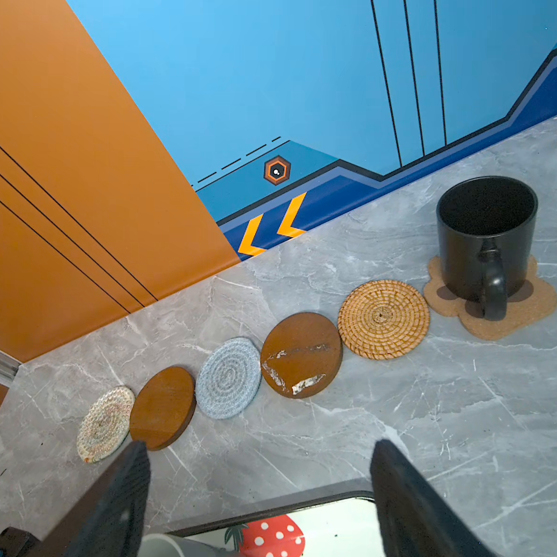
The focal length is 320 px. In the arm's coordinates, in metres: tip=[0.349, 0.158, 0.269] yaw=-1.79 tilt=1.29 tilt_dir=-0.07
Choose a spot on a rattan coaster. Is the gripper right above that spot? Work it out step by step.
Rattan coaster: at (384, 316)
Going straight down, the gripper lands at: (405, 554)
Gap right in the picture ≈ 0.040 m, after correcting for the viewing angle (in raw pixels, the point is left of the landing spot)
Gap up in the picture ≈ 0.210 m
Picture right, in the arm's axes = (cos(yaw), sin(yaw)) = (cos(-1.79), sin(-1.79)) = (-0.217, -0.976)
Picture up, in the arm's axes = (-sin(yaw), cos(yaw)) = (0.976, -0.217)
Move = gap right × picture right + gap up × picture up = 0.040 × (-0.217, -0.976) + 0.210 × (0.976, -0.217) = (0.196, -0.085) m
Target = tip + move = (0.349, 0.158) + (0.196, -0.085) = (0.545, 0.073) m
Length of the move = √(0.196² + (-0.085)²) = 0.214 m
Lined up (within 0.02 m)? 0.214 ≥ 0.02, so no
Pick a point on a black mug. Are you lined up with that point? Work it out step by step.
Black mug: at (488, 209)
Going straight down, the gripper lands at: (405, 554)
Gap right in the picture ≈ 0.175 m
Gap up in the picture ≈ 0.253 m
Picture right, in the arm's axes = (cos(yaw), sin(yaw)) = (cos(-1.79), sin(-1.79)) = (-0.217, -0.976)
Picture up, in the arm's axes = (-sin(yaw), cos(yaw)) = (0.976, -0.217)
Move = gap right × picture right + gap up × picture up = 0.175 × (-0.217, -0.976) + 0.253 × (0.976, -0.217) = (0.209, -0.226) m
Target = tip + move = (0.349, 0.158) + (0.209, -0.226) = (0.558, -0.068) m
Length of the move = √(0.209² + (-0.226)²) = 0.308 m
Lined up (within 0.02 m)? 0.308 ≥ 0.02, so no
